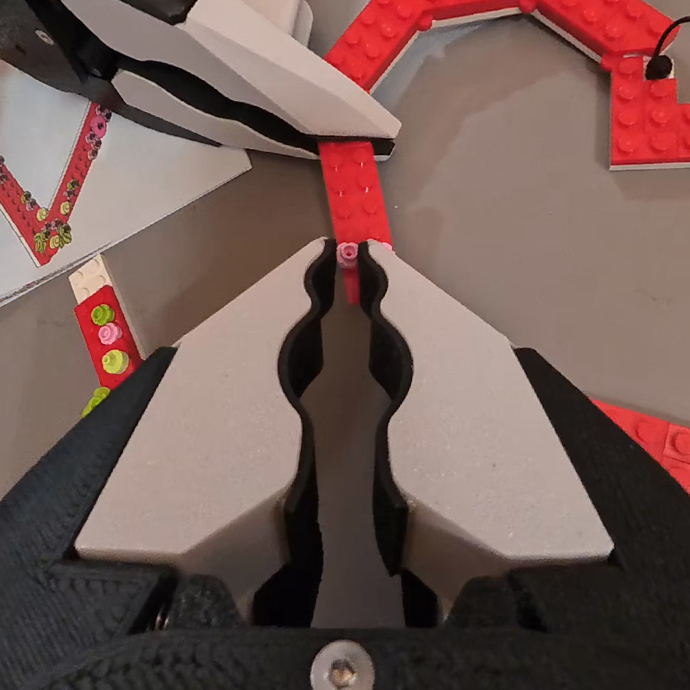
> How far back from the lens is the straight red strip seen at column 353, row 184? Round it. Write numbers in words.
Sixteen centimetres
> Is the instruction booklet seen at column 12, row 177 out past 12 centimetres from the camera? Yes or no?
Yes
> If I'm looking through this camera, how far away is the spot at pixel column 210, row 306? Round it. Write numbers in words.
Nineteen centimetres
> does the camera sit more than 50 centimetres from the spot at pixel column 40, row 236
Yes or no?
No
